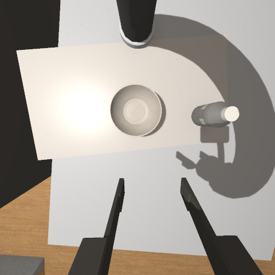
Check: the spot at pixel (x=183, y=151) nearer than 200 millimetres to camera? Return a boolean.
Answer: false
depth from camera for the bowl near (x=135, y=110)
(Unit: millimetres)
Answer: 397
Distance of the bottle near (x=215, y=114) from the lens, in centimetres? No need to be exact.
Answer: 29
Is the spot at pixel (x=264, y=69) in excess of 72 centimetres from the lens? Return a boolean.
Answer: false
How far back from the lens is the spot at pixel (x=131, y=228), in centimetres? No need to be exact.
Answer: 45
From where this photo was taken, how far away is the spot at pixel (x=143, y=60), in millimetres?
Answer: 384
